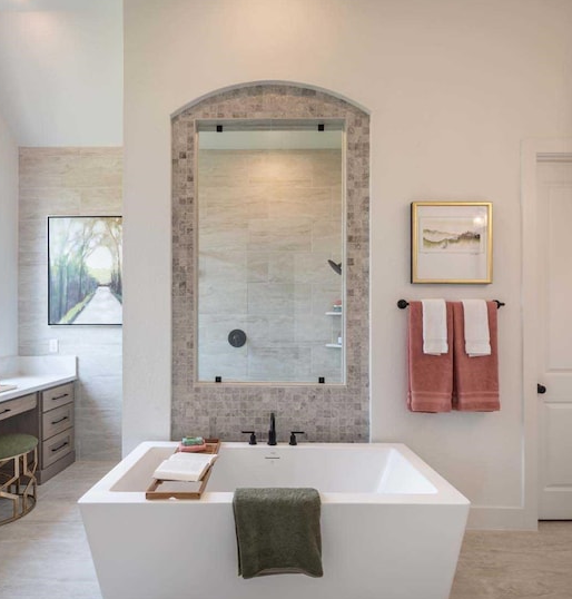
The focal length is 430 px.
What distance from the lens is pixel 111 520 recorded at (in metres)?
1.63

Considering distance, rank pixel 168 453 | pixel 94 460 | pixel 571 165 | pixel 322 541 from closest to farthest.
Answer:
pixel 322 541 < pixel 168 453 < pixel 571 165 < pixel 94 460

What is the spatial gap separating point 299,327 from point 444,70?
1.72 metres

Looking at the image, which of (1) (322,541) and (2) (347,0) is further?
(2) (347,0)

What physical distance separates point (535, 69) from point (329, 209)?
1.42 metres

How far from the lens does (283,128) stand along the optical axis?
2.64m

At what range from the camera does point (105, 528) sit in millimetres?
1635

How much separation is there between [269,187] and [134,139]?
842mm

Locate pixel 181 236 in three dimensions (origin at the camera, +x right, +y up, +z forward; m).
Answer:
(-0.62, 0.37, 2.55)

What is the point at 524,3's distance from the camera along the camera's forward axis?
2.58 metres

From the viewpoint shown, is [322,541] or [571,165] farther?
[571,165]

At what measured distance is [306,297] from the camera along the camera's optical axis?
2.64m

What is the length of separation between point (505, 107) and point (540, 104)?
0.20m

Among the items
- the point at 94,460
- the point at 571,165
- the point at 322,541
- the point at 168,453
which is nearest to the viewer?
the point at 322,541

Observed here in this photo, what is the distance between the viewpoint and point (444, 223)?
2528 mm

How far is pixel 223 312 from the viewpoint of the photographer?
8.55ft

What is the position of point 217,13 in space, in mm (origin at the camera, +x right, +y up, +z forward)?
(-401, 1655, 2527)

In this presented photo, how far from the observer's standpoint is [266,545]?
164 centimetres

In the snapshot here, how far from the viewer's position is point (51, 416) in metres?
3.33

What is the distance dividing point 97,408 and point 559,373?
3.51 metres

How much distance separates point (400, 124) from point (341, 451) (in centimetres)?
190

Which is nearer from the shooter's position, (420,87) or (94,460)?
(420,87)

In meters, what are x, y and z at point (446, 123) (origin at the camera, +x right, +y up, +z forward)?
(0.93, 1.02, 2.57)
